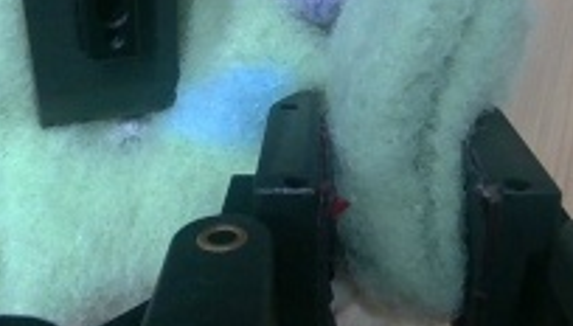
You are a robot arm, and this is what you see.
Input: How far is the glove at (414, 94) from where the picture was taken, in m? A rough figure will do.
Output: roughly 0.08 m
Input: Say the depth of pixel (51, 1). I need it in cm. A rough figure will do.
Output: roughly 8 cm
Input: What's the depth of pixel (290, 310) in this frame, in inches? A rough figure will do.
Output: roughly 3 in
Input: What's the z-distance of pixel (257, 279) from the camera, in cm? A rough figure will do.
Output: roughly 6 cm
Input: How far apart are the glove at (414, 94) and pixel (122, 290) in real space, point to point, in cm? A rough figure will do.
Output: roughly 5 cm
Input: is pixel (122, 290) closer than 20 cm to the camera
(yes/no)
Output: yes
